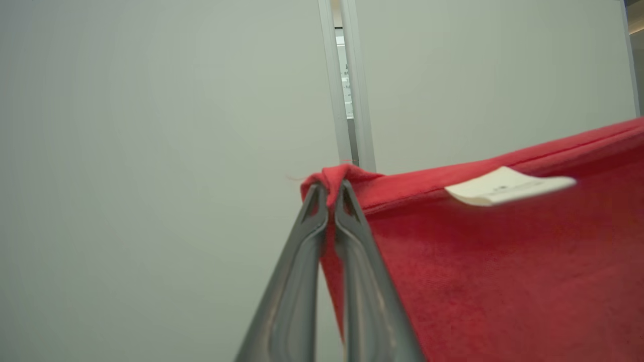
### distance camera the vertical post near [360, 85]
539mm from the camera.

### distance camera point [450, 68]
568mm from the camera.

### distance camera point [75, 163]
444mm from the camera.

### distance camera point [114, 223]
463mm from the camera.

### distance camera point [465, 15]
565mm from the camera.

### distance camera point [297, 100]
519mm from the camera.

